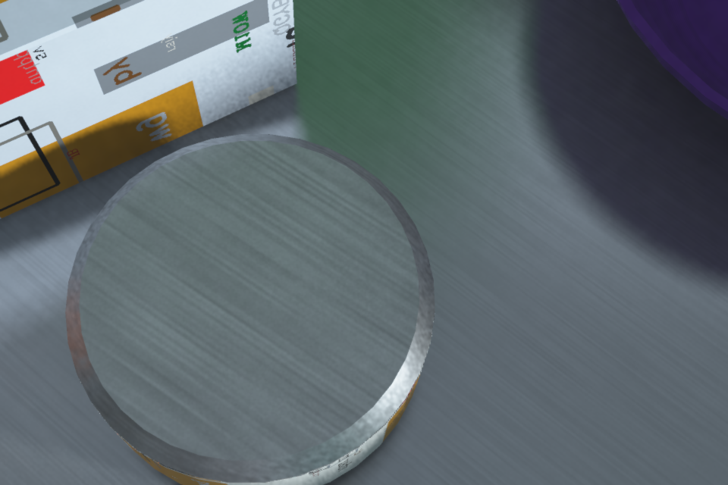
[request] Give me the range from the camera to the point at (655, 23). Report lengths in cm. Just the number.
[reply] 27.8
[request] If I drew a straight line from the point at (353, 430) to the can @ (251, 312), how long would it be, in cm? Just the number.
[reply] 3.5
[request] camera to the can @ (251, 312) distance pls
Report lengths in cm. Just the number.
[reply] 22.2
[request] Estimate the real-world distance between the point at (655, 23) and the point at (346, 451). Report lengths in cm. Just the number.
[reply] 15.2
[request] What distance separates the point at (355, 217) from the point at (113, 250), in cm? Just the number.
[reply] 5.6
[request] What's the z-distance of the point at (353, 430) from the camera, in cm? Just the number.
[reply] 21.3
